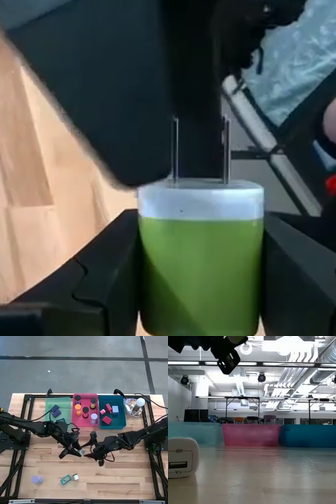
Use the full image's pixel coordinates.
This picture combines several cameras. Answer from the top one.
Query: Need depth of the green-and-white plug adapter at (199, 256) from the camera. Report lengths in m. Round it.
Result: 0.08 meters
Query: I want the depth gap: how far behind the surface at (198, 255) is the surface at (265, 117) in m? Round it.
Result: 2.61 meters
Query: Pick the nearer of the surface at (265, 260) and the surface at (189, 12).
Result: The surface at (265, 260)
